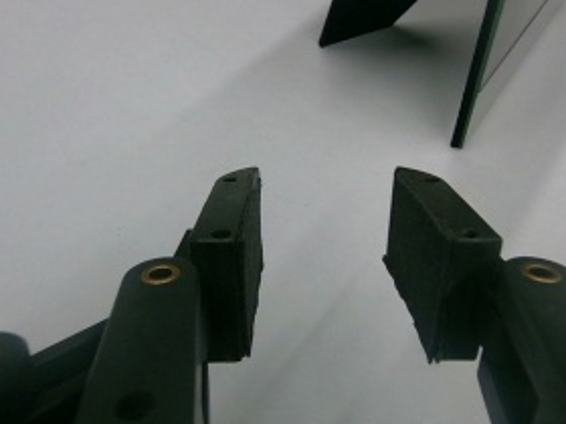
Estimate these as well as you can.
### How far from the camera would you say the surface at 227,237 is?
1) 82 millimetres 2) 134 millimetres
1) 82 millimetres

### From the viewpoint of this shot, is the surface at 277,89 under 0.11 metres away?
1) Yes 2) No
2) No

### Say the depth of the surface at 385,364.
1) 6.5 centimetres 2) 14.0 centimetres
2) 14.0 centimetres

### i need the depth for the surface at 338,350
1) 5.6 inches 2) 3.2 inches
1) 5.6 inches

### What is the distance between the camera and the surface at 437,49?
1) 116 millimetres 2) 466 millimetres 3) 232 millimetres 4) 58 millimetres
3) 232 millimetres

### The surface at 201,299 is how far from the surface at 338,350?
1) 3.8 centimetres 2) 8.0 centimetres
2) 8.0 centimetres

